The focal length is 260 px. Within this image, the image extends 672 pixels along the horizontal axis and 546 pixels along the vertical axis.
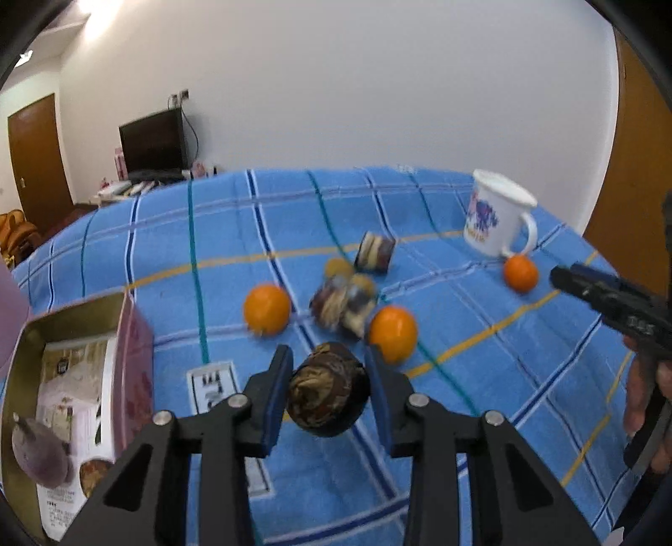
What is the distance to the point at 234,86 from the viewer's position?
1.02 meters

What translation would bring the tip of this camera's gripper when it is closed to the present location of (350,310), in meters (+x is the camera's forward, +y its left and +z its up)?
(0.043, -0.015, 0.019)

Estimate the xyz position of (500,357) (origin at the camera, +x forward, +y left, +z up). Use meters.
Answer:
(0.175, -0.143, -0.058)

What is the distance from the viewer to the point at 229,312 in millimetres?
201

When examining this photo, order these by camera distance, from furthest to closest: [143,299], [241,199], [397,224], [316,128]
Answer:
1. [316,128]
2. [397,224]
3. [241,199]
4. [143,299]

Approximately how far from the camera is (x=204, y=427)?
67mm

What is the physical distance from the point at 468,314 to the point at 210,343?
220 millimetres

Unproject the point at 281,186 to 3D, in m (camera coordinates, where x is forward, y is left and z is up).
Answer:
(0.289, 0.057, 0.121)

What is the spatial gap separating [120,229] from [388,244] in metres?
0.30

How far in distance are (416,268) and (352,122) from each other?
107.6 cm

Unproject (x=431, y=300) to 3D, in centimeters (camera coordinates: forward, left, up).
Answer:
(22.2, -9.3, -1.2)

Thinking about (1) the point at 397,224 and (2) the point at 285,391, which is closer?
(2) the point at 285,391

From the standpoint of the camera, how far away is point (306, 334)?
19.2 cm

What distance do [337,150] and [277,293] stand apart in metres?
1.17

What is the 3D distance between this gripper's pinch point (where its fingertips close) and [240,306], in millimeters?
107

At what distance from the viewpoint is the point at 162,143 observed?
1.22 metres

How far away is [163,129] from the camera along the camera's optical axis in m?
1.15

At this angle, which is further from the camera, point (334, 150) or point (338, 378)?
point (334, 150)

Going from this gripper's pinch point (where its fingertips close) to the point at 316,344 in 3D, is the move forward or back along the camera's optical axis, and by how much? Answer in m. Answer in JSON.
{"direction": "forward", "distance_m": 0.054}

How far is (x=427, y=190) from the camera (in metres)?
0.34

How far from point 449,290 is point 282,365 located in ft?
0.63

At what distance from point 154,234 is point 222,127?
137.9 centimetres

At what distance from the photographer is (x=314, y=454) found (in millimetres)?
124

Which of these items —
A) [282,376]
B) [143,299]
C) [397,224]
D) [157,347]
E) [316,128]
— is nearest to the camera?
[282,376]

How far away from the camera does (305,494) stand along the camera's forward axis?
0.10 metres

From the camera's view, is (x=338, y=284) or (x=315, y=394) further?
(x=338, y=284)

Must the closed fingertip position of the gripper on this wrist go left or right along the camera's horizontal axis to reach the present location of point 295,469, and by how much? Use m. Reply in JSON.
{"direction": "left", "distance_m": 0.018}
